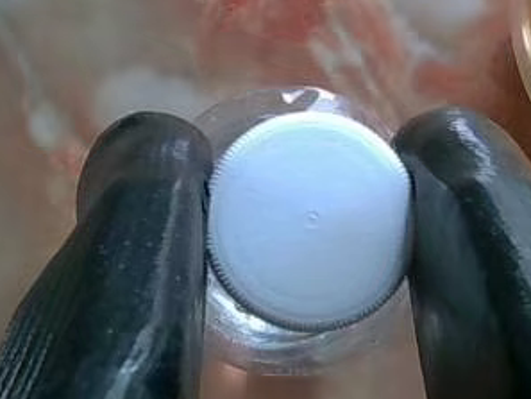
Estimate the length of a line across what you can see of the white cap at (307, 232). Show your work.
Actual size ≈ 2.6 cm
Opposite edges: (301, 327), (315, 113)
Apparent size = sqrt((315 - 301)^2 + (327 - 113)^2) = 214 px
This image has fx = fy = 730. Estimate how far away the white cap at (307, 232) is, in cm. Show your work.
Distance from the camera = focal length * actual size / apparent size = 730 * 2.6 / 214 = 8.9 cm
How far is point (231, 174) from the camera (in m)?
0.090
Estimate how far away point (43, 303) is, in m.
0.063
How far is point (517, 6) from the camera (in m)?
0.179
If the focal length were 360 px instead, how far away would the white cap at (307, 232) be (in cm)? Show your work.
Distance from the camera = focal length * actual size / apparent size = 360 * 2.6 / 214 = 4.4 cm
